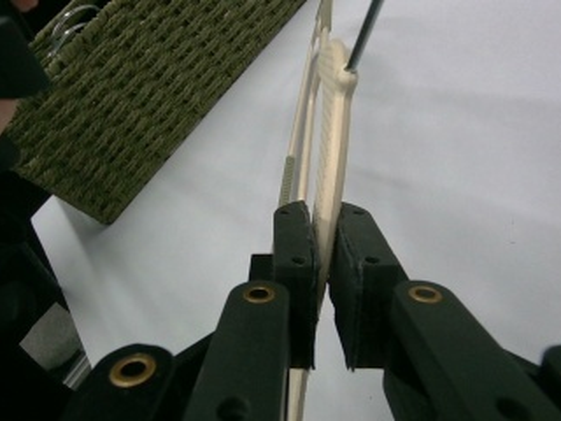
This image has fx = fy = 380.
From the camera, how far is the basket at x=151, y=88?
0.330 m
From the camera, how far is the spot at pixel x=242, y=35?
0.362 m
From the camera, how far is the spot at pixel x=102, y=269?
0.317 m
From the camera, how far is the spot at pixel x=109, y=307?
0.281 m
